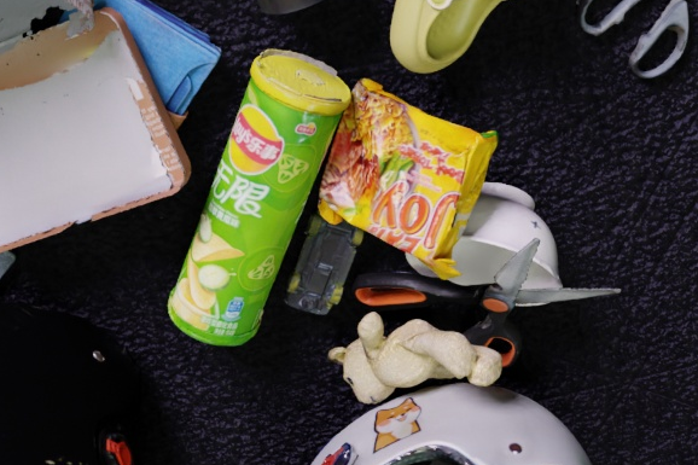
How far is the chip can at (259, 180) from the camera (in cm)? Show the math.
Edge pixels: (311, 57), (208, 344)
Physical size across the view ≈ 22.0 cm
Size in the image = √((311 - 208)² + (344 - 57)²) = 305 px
Focal length ≈ 1110 px
Distance = focal length × physical size / size in the image = 1110 × 22.0 / 305 = 80.1 cm
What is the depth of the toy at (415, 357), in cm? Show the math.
Edge pixels: (344, 379), (500, 354)
Physical size across the view ≈ 12.1 cm
Size in the image = √((500 - 344)² + (379 - 354)²) = 158 px
Distance = focal length × physical size / size in the image = 1110 × 12.1 / 158 = 85.0 cm
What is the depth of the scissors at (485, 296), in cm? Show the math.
Edge pixels: (354, 293), (619, 289)
Physical size across the view ≈ 19.8 cm
Size in the image = √((619 - 354)² + (293 - 289)²) = 265 px
Distance = focal length × physical size / size in the image = 1110 × 19.8 / 265 = 82.9 cm
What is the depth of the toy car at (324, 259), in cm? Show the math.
Edge pixels: (330, 210), (294, 308)
Physical size across the view ≈ 8.0 cm
Size in the image = √((330 - 294)² + (308 - 210)²) = 104 px
Distance = focal length × physical size / size in the image = 1110 × 8.0 / 104 = 85.4 cm
